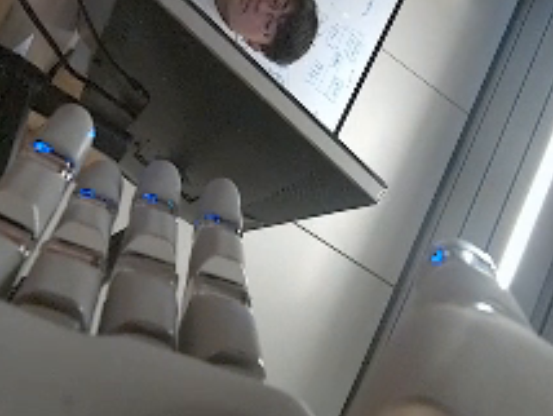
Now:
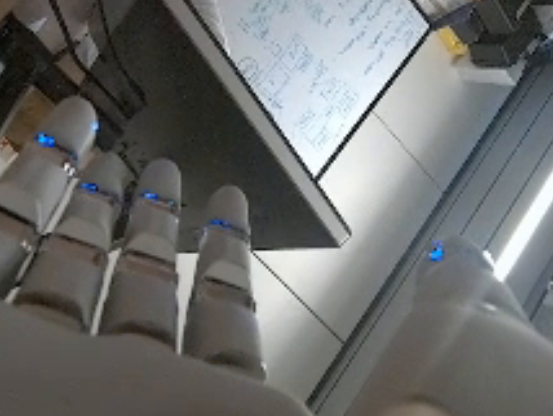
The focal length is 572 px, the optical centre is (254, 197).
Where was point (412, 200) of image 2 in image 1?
[437, 129]
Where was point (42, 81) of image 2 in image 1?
[40, 103]
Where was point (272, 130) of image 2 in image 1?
[280, 94]
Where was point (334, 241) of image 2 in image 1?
[370, 198]
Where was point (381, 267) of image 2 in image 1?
[417, 206]
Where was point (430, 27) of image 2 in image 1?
out of view
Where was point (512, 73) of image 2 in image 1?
out of view
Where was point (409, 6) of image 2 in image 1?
out of view
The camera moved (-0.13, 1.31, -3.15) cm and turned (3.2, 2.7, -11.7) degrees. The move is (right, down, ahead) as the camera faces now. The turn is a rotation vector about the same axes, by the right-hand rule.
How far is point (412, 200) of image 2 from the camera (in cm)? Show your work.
Same point in image 1: (437, 129)
Lens distortion: small
Without the rotation = (437, 129) rotated by (-3.2, -2.7, 11.7) degrees = (414, 197)
Disparity in y = 197 - 200 = -3 px, too small to triangulate
Depth by eye ~ 285.4 cm
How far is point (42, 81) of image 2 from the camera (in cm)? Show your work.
Same point in image 1: (40, 103)
Lens distortion: small, but non-square pixels can throw off triangulation
Depth by eye ~ 63.6 cm
